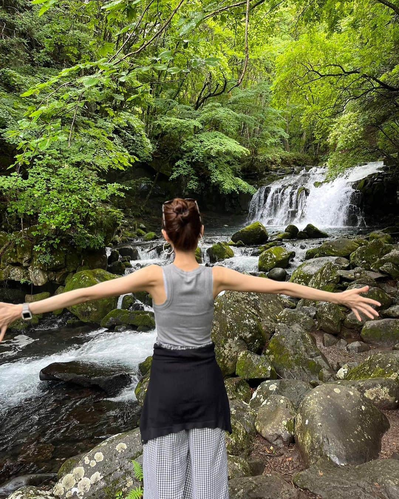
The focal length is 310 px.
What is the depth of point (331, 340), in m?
6.47
